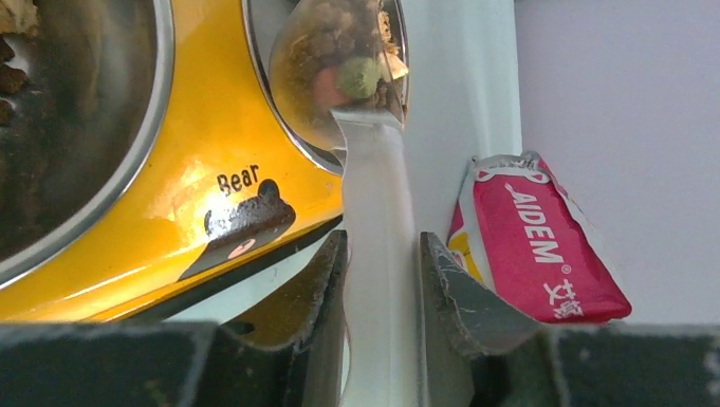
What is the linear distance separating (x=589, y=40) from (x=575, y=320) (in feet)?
1.970

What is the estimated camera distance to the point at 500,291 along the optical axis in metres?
0.377

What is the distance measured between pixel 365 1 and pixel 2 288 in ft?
0.417

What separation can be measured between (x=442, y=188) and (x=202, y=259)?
13.06 inches

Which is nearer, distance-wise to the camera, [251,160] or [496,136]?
[251,160]

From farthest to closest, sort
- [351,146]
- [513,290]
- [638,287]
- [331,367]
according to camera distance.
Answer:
[638,287] → [513,290] → [351,146] → [331,367]

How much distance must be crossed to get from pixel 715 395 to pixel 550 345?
1.1 cm

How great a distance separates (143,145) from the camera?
0.128m

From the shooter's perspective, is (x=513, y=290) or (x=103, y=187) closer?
(x=103, y=187)

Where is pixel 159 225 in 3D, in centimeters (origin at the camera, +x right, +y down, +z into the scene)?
(-5.7, 0.6, 13.6)

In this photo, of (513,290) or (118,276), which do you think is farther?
(513,290)

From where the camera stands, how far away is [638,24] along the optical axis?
27.69 inches

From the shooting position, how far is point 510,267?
38.5 cm

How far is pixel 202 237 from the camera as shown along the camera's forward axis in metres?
0.148

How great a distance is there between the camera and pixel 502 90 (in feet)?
2.158

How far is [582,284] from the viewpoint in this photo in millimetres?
359

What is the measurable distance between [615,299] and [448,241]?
17.0 centimetres

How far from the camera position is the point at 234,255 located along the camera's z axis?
0.533 feet

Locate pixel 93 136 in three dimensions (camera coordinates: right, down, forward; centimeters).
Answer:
(-7.3, -1.9, 13.0)

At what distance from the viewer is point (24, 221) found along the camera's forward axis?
0.115 meters

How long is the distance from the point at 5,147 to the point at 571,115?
0.823 meters

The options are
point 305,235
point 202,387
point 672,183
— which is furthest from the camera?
point 672,183

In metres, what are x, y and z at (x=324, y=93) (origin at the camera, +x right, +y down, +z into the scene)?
(-0.012, -0.038, 0.155)
